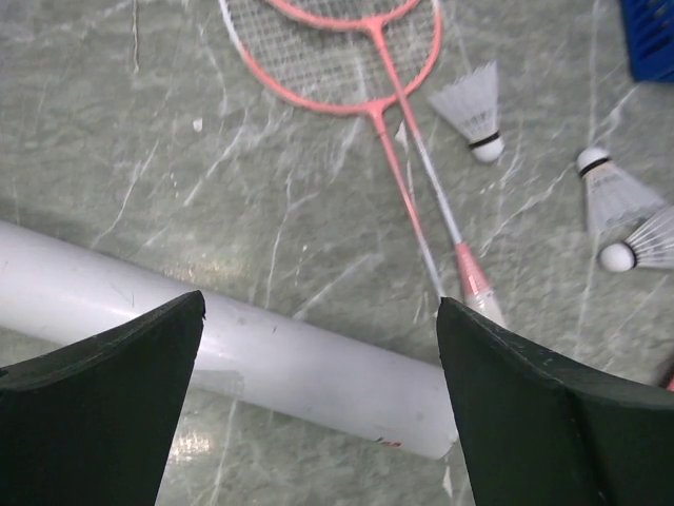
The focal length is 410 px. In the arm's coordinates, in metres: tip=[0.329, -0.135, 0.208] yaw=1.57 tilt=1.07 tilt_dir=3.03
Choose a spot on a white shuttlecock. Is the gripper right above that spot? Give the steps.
White shuttlecock: at (467, 102)
Where the gripper would land: (286, 317)
Offset right in the picture ≈ 0.147 m
Offset up in the picture ≈ 0.182 m
Picture right, in the arm's axes = (cos(yaw), sin(yaw)) = (cos(1.57), sin(1.57)) = (0.001, 1.000)
Picture up, in the arm's axes = (-sin(yaw), cos(yaw)) = (-1.000, 0.001)
Move = offset right × picture right + offset up × picture up = 0.147 × (0.001, 1.000) + 0.182 × (-1.000, 0.001) = (-0.182, 0.147) m
New position = tip + move = (0.329, -0.135) + (-0.182, 0.147) = (0.147, 0.012) m
Distance to move = √((-0.182)² + 0.147²) = 0.234 m
Lined up (within 0.02 m)? 0.234 ≥ 0.02, so no
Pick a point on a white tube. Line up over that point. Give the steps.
White tube: at (64, 292)
Where the gripper would land: (286, 317)
Offset right in the picture ≈ -0.137 m
Offset up in the picture ≈ 0.012 m
Picture right, in the arm's axes = (cos(yaw), sin(yaw)) = (cos(1.57), sin(1.57)) = (0.001, 1.000)
Picture up, in the arm's axes = (-sin(yaw), cos(yaw)) = (-1.000, 0.001)
Move = offset right × picture right + offset up × picture up = -0.137 × (0.001, 1.000) + 0.012 × (-1.000, 0.001) = (-0.012, -0.137) m
New position = tip + move = (0.329, -0.135) + (-0.012, -0.137) = (0.317, -0.272) m
Distance to move = √((-0.012)² + (-0.137)²) = 0.138 m
Lined up before moving (within 0.02 m)? 0.138 ≥ 0.02, so no
